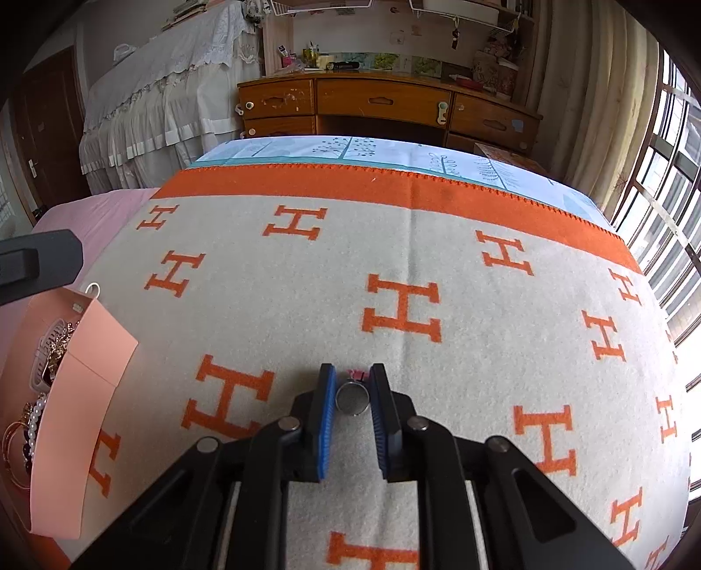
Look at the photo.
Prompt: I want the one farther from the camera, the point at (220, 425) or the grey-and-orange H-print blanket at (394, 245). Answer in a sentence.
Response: From the camera's viewpoint, the farther of the point at (220, 425) and the grey-and-orange H-print blanket at (394, 245) is the grey-and-orange H-print blanket at (394, 245).

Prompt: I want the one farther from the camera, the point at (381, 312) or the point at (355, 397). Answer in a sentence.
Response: From the camera's viewpoint, the farther of the point at (381, 312) and the point at (355, 397) is the point at (381, 312).

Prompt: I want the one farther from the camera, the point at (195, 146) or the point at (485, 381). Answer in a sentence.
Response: From the camera's viewpoint, the farther of the point at (195, 146) and the point at (485, 381) is the point at (195, 146).

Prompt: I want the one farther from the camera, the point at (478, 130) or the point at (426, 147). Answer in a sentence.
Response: From the camera's viewpoint, the farther of the point at (478, 130) and the point at (426, 147) is the point at (478, 130).

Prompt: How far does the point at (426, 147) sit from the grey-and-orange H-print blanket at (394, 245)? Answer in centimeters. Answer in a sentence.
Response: The distance from the grey-and-orange H-print blanket at (394, 245) to the point at (426, 147) is 25.0 cm.

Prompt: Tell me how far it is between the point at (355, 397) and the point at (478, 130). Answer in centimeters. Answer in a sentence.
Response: The direct distance between the point at (355, 397) and the point at (478, 130) works out to 100.2 cm.

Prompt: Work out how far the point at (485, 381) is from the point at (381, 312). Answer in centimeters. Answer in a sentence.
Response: distance from the point at (485, 381) to the point at (381, 312) is roughly 7.2 cm

